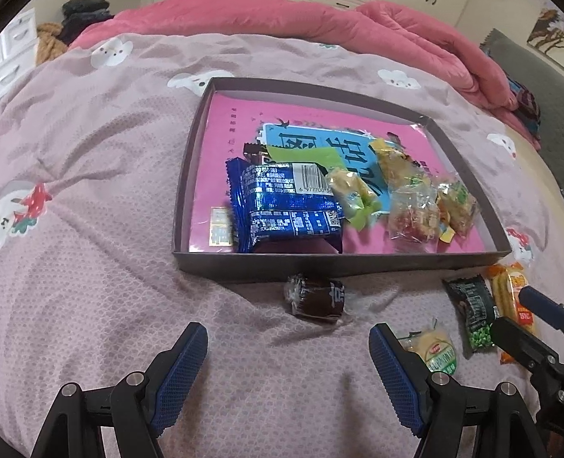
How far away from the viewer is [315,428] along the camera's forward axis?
0.108 metres

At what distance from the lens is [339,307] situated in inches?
5.45

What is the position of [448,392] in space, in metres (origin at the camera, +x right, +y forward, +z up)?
(0.053, 0.056, -0.050)

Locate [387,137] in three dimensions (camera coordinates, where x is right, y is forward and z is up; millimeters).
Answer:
(128, 284, 117)

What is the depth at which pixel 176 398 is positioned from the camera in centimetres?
6.9

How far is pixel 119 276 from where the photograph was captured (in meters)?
0.129

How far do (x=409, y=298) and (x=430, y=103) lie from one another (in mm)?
394

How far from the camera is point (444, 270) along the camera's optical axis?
0.185 meters

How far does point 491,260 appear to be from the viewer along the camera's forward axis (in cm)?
18.7

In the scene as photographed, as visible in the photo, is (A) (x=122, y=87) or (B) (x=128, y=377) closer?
(B) (x=128, y=377)

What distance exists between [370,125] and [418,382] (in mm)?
300

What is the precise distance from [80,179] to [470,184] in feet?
1.345

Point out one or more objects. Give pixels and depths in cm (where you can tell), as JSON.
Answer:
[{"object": "blue packet", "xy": [283, 207], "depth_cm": 14.3}, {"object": "dark brown candy", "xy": [314, 299], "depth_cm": 13.6}, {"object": "dark shallow tray", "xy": [337, 264], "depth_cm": 14.6}, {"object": "orange packet", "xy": [510, 286]}, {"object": "round cake packet", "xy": [432, 350], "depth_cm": 12.4}, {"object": "mauve bedspread", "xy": [89, 286], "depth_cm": 12.2}]

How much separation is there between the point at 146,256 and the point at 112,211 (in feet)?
0.174

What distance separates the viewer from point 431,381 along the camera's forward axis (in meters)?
0.063

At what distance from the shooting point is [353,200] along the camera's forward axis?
17.0 cm

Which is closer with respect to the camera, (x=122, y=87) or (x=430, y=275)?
(x=430, y=275)

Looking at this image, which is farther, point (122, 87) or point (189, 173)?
point (122, 87)
